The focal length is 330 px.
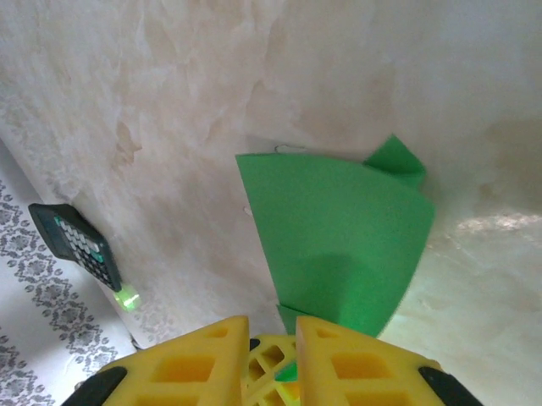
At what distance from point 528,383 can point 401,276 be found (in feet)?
0.18

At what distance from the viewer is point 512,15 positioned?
0.07m

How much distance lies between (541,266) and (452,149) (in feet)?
0.14

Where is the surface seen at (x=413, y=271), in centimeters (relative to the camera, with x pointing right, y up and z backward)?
(5.4, -2.4, -12.6)

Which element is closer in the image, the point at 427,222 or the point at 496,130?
the point at 496,130

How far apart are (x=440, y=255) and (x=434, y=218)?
0.048ft

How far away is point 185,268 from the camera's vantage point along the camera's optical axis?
29.5 cm

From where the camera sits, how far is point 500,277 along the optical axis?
0.348ft

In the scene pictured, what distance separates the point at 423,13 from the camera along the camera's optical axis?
8.6 cm

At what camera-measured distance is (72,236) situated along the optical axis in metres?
0.47

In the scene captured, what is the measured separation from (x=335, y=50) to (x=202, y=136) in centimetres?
9.4

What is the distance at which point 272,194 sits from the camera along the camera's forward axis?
0.16 m

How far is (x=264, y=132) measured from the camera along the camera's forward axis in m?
0.15

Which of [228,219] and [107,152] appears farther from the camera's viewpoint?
[107,152]

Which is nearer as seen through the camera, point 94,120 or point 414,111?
point 414,111

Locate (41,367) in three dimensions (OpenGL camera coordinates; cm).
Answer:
(-44.5, -31.3, -64.0)

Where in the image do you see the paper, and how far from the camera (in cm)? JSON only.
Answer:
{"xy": [339, 238], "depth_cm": 14.2}

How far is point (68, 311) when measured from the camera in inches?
26.79
